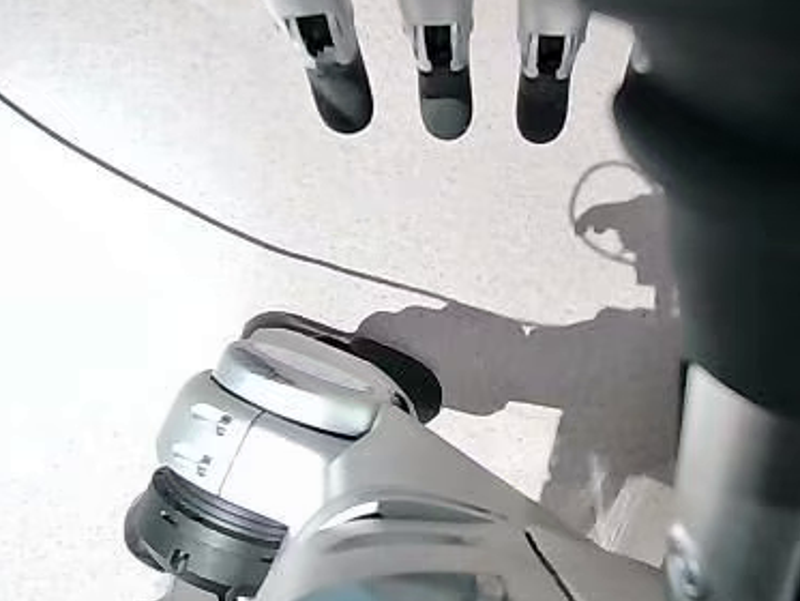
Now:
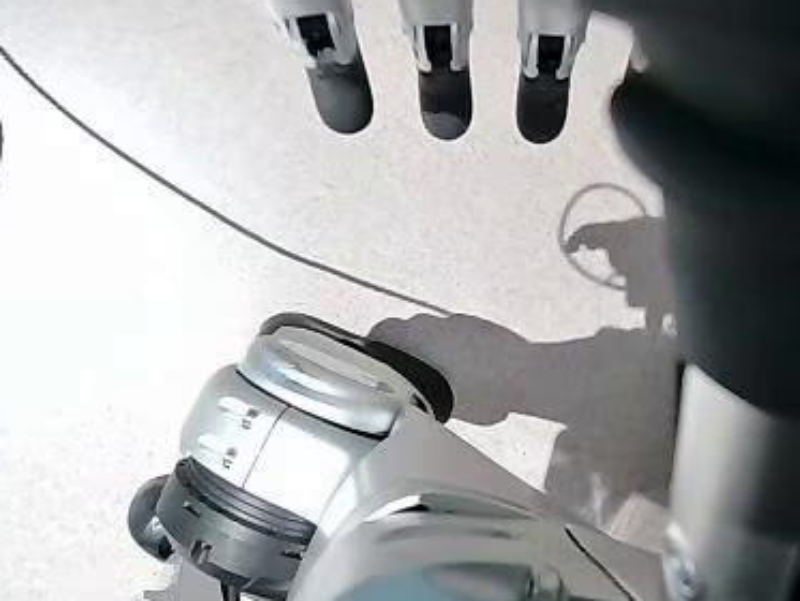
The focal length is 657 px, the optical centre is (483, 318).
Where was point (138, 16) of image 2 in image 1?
[95, 24]
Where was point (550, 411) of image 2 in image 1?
[545, 397]
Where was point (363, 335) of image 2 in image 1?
[350, 331]
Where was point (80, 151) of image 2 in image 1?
[47, 166]
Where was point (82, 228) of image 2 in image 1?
[55, 243]
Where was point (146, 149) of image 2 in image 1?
[114, 158]
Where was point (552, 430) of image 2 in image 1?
[549, 415]
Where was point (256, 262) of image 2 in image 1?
[237, 261]
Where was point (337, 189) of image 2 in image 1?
[311, 186]
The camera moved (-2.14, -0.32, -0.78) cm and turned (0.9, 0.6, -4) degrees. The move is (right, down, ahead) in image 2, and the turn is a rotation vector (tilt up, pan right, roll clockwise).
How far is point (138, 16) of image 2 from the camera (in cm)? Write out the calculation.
Match in image 1: (95, 24)
Lens distortion: small
Without the rotation = (95, 24) rotated by (-0.9, -0.6, 4) degrees = (110, 8)
Disparity in x = 110 - 138 = -28 px
Pixels from centre = 110 - 483 = -373 px
Depth = (focal length * move right - pixels from centre * move ahead) / disparity = (657 * (-2.14) - (-373) * (-0.78)) / (-28) = (-1405.98 - 290.94) / (-28) = -1696.92 / (-28) = 60.6 cm
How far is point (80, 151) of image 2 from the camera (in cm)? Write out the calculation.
Match in image 1: (47, 166)
Lens distortion: too large to triangulate
Depth by eye: about 58.7 cm
